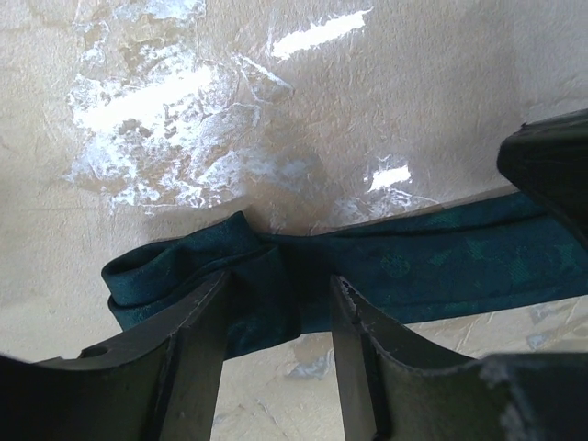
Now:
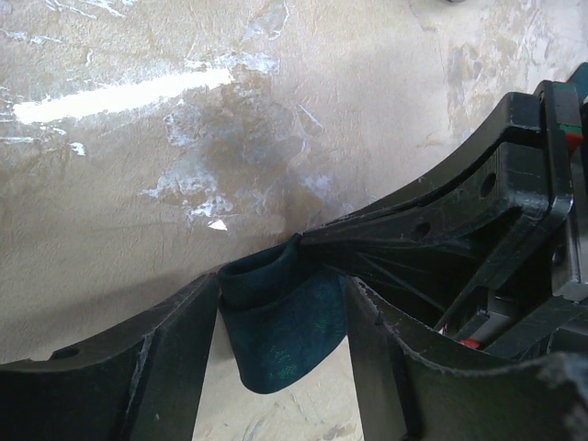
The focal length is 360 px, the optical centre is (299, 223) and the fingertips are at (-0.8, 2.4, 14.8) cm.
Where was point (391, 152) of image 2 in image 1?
[446, 117]
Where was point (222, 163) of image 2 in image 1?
[139, 147]
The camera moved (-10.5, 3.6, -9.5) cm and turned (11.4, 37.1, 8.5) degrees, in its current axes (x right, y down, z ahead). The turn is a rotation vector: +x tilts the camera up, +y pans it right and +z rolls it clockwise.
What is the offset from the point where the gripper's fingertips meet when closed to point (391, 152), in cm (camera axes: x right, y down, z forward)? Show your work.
In image 1: (446, 117)
Lens distortion: small
Corrected for the turn = (446, 117) rotated by (-11.4, -37.1, -8.5) degrees = (192, 194)
Disparity in x = 192 − 391 = -199 px
Pixels from centre = 192 − 299 = -107 px
Depth = (focal length × move right − pixels from centre × move ahead) / disparity = (360 × (-10.5) − (-107) × (-9.5)) / (-199) = (-3780 − 1016.5) / (-199) = -4796.5 / (-199) = 24.1 cm
Right of the camera = (x − centre x) × depth / focal length = (391 − 299) × 24.1 / 360 = 6.2 cm
Down from the camera = (y − centre y) × depth / focal length = (152 − 223) × 24.1 / 360 = -4.8 cm
Offset = (right, down, depth) − fingertips = (6.2, -4.8, 24.1) − (-0.8, 2.4, 14.8) = (7.0, -7.2, 9.3) cm
Between the fingers? no
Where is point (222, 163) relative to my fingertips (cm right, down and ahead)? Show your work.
In image 1: (139, 147)
Lens distortion: small
Corrected for the turn = (139, 147) rotated by (-11.4, -37.1, -8.5) degrees = (-355, 262)
Disparity in x = -355 − 222 = -577 px
Pixels from centre = -355 − 299 = -654 px
Depth = (focal length × move right − pixels from centre × move ahead) / disparity = (360 × (-10.5) − (-654) × (-9.5)) / (-577) = (-3780 − 6213) / (-577) = -9993 / (-577) = 17.3 cm
Right of the camera = (x − centre x) × depth / focal length = (222 − 299) × 17.3 / 360 = -3.7 cm
Down from the camera = (y − centre y) × depth / focal length = (163 − 223) × 17.3 / 360 = -2.9 cm
Offset = (right, down, depth) − fingertips = (-3.7, -2.9, 17.3) − (-0.8, 2.4, 14.8) = (-2.9, -5.3, 2.5) cm
Between the fingers? no
